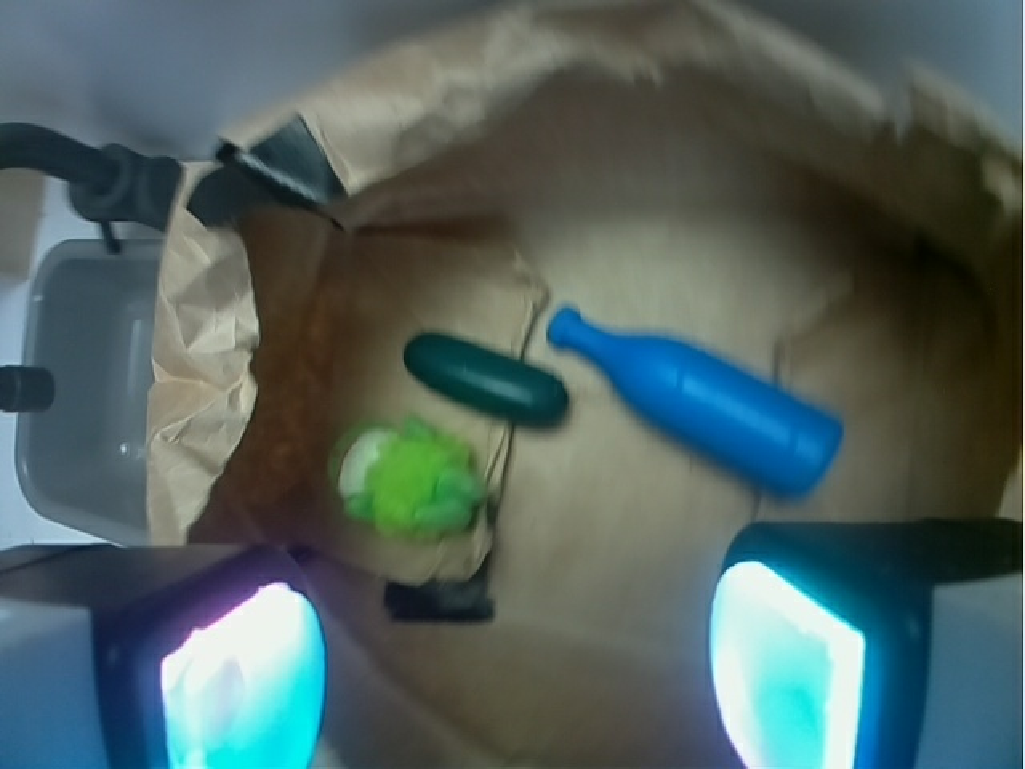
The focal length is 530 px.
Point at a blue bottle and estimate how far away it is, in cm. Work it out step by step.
Position in the image: (748, 425)
Edges: (549, 324), (827, 467)
Span in pixels = √((827 − 549)² + (467 − 324)²) = 313 px
Physical span ≈ 11.0 cm
Distance = focal length × physical span ÷ span in pixels = 530 × 11.0 ÷ 313 = 18.6 cm
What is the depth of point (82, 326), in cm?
36.0
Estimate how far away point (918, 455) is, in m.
0.184
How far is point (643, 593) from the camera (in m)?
0.210
